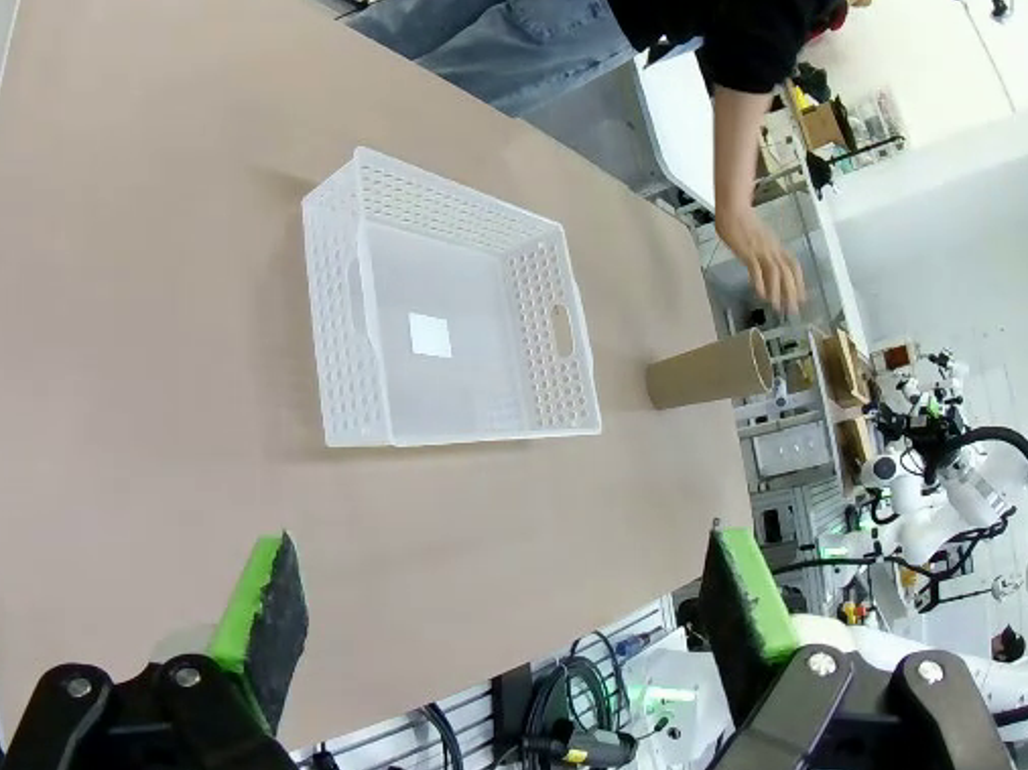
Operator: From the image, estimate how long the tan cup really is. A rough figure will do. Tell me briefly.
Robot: I make the tan cup about 17 cm.
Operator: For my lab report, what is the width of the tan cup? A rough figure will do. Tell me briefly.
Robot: 7 cm wide.
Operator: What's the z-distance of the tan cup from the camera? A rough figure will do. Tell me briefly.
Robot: Roughly 92 cm from the viewpoint.
